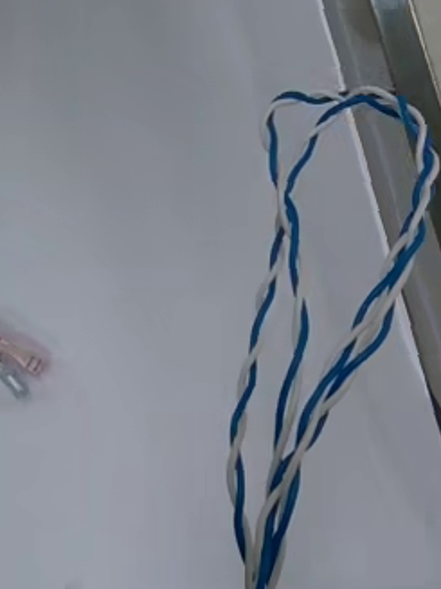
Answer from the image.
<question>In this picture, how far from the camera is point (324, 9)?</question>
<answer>21.5 centimetres</answer>
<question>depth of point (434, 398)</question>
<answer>22.2 centimetres</answer>
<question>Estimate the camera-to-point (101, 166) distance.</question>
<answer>22.7 centimetres</answer>
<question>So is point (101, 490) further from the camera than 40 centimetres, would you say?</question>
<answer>No</answer>
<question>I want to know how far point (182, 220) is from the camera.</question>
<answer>22.6 centimetres</answer>
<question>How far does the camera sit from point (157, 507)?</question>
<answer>23.4 centimetres</answer>
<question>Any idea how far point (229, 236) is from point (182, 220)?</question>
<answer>1.6 centimetres</answer>
